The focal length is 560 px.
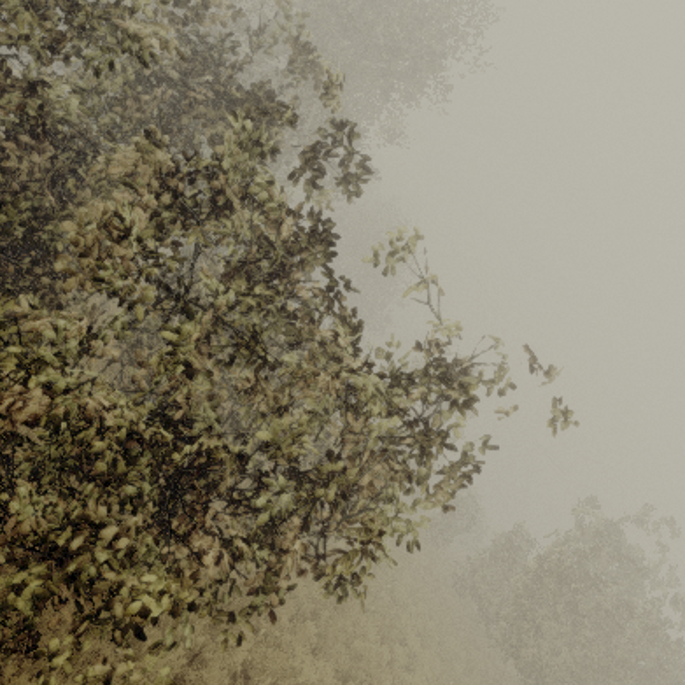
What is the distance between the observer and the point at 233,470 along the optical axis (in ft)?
19.4

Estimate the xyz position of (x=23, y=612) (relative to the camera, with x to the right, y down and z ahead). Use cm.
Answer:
(-241, 202, 481)

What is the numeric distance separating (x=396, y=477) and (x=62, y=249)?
5.11 meters

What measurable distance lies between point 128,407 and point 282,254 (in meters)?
1.94

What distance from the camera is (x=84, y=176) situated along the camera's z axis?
8.66 meters

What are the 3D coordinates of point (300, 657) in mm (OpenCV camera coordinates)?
(-604, 4985, 9739)

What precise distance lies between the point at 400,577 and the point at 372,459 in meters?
15.2

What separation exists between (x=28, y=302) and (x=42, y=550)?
2.05 meters

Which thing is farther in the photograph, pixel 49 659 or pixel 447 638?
pixel 447 638

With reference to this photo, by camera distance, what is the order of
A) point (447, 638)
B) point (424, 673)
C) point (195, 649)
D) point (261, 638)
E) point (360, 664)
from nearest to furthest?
1. point (195, 649)
2. point (261, 638)
3. point (360, 664)
4. point (424, 673)
5. point (447, 638)

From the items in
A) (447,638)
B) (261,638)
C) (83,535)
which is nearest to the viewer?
(83,535)

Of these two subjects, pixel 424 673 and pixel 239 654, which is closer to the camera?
pixel 239 654

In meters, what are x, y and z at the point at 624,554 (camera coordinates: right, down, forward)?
(9.94, 7.30, 19.66)

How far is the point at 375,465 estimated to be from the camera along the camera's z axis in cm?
516

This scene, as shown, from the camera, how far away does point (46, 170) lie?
8.20 meters

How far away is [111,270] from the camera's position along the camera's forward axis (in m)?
4.13

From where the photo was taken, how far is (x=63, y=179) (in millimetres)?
7779

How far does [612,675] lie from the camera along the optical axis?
1625 cm

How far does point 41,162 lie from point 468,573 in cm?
2178

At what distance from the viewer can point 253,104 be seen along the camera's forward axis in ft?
23.3

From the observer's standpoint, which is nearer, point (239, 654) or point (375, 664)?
point (239, 654)

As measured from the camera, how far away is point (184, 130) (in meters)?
8.27

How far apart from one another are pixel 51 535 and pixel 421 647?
43.4 ft
